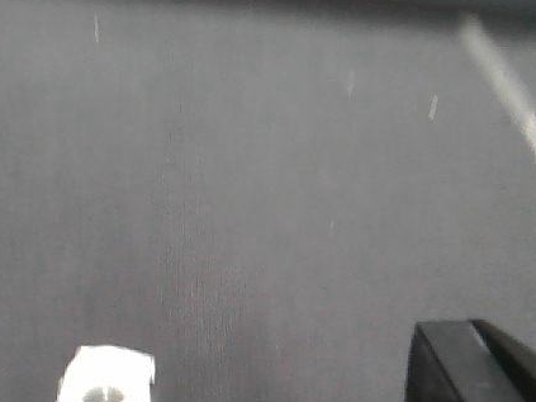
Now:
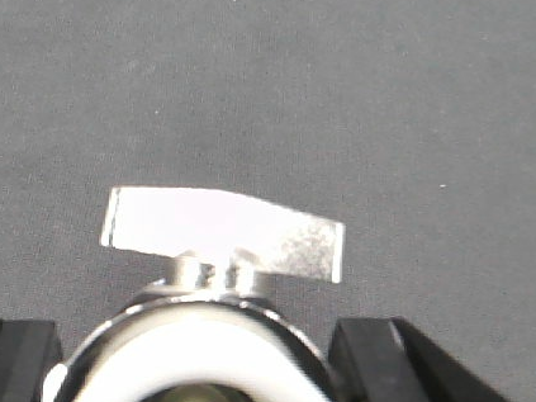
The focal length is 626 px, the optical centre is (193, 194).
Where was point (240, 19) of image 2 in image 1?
[148, 113]
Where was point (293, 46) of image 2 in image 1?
[194, 132]
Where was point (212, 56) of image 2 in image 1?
[124, 140]
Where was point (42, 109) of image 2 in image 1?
out of view
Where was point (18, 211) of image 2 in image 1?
out of view
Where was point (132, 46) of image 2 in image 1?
[53, 134]
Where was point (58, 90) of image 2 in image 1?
out of view
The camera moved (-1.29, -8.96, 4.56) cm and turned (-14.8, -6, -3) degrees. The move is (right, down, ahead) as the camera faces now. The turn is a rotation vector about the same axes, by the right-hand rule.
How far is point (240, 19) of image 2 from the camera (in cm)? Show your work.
Match in image 1: (148, 113)
Lens distortion: small
Without the rotation = (148, 113) rotated by (14.8, 6, 3) degrees = (222, -62)
Disparity in y = -62 - 19 = -81 px
Pixels from centre = -62 - 194 = -256 px
Depth = (focal length · move down - pixels from centre · move ahead) / disparity = (626 · (-8.96) - (-256) · 4.56) / (-81) = (-5608.96 - (-1167.36)) / (-81) = -4441.6 / (-81) = 54.8 cm
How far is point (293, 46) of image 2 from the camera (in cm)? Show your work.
Match in image 1: (194, 132)
Lens distortion: small
Without the rotation = (194, 132) rotated by (14.8, 6, 3) degrees = (270, -39)
Disparity in y = -39 - 46 = -85 px
Pixels from centre = -39 - 194 = -233 px
Depth = (focal length · move down - pixels from centre · move ahead) / disparity = (626 · (-8.96) - (-233) · 4.56) / (-85) = (-5608.96 - (-1062.48)) / (-85) = -4546.48 / (-85) = 53.5 cm
